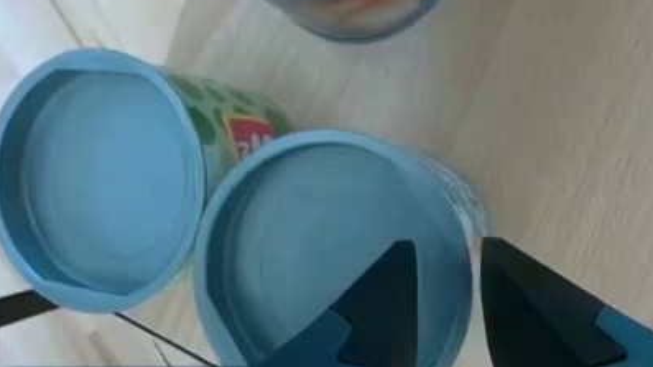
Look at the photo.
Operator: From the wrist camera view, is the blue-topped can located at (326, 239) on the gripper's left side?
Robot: Yes.
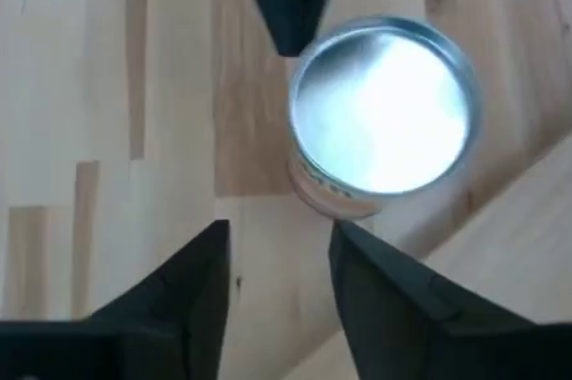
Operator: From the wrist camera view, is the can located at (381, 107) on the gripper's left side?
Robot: No.
